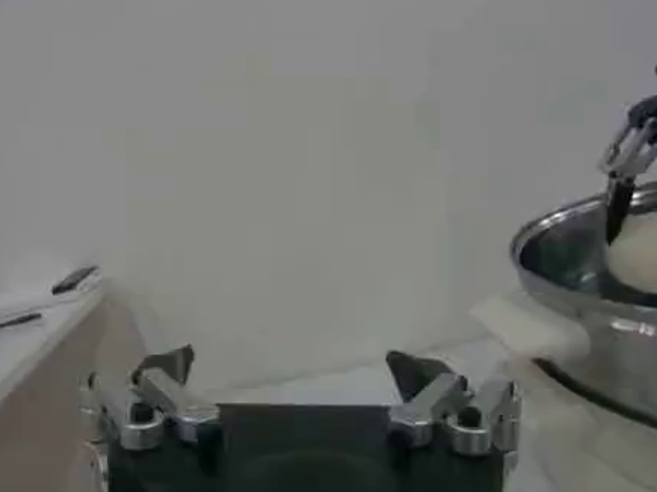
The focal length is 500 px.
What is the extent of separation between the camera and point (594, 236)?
0.489 metres

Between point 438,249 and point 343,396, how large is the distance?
23.5 cm

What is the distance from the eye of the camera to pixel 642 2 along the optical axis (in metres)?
0.615

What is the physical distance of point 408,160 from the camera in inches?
26.25

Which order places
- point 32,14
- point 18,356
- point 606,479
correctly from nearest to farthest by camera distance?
point 606,479 → point 18,356 → point 32,14

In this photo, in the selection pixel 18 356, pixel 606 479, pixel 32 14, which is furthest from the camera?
pixel 32 14

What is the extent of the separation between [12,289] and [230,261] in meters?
0.325

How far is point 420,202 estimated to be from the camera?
0.683m

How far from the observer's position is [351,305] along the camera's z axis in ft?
2.363

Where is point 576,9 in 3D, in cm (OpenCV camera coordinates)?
(28.8, -27.8, 61.6)

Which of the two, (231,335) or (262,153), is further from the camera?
(231,335)

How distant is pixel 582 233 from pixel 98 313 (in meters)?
0.624

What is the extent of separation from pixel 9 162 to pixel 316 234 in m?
0.440

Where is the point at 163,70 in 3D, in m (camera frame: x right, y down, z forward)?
(-0.215, -0.230, 0.623)

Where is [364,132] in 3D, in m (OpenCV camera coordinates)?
(0.045, -0.148, 0.655)

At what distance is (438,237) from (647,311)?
413mm

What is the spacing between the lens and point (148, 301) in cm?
70.8

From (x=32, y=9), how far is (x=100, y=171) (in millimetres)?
223

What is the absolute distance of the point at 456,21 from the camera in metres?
0.621

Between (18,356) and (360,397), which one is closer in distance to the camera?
(18,356)

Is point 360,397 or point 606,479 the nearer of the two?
point 606,479

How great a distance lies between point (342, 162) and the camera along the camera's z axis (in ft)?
2.181

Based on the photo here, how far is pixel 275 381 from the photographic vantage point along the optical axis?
29.20 inches
